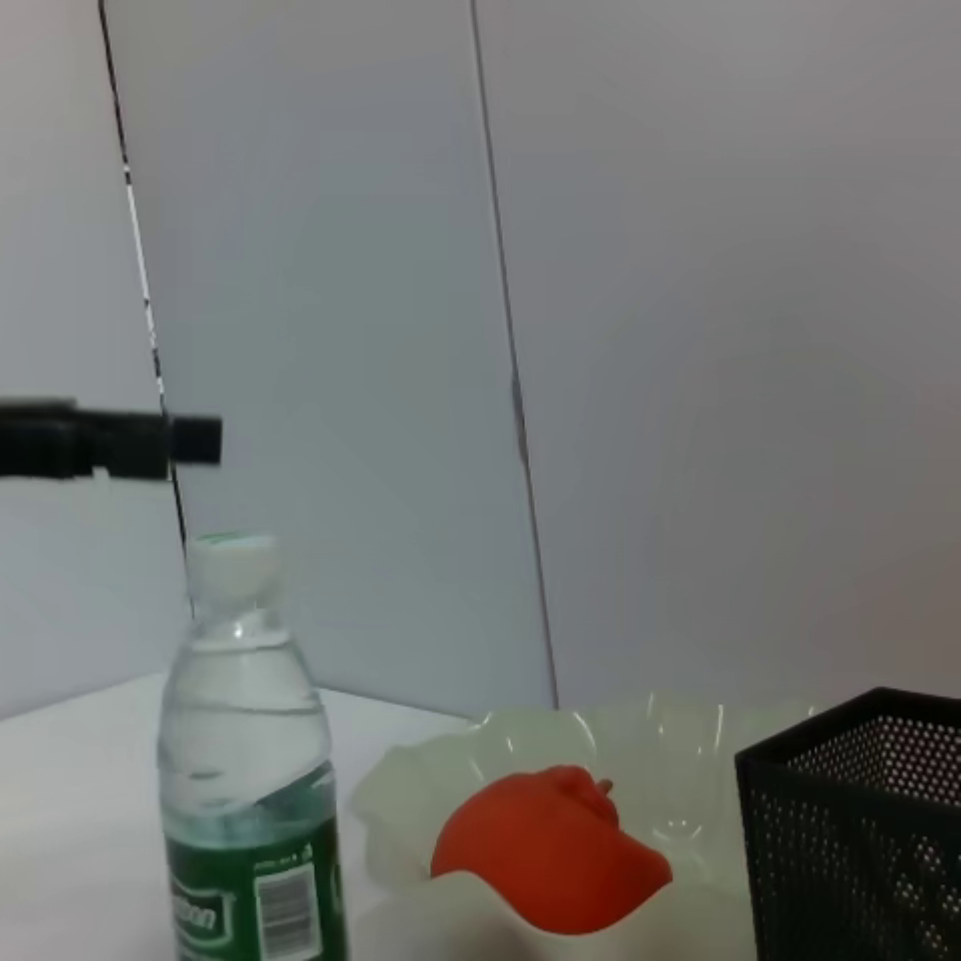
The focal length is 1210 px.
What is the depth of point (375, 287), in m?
0.749
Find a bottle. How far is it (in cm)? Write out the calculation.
Pixel: (251, 803)
Opposite edges: (157, 758), (330, 743)
Size in pixels = sqrt((330 - 157)^2 + (758 - 743)^2) = 174 px
Physical size ≈ 5.9 cm
Depth = focal length * physical size / size in pixels = 1210 * 5.9 / 174 = 41.0 cm
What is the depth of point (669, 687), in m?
0.626
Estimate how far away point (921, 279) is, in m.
0.489
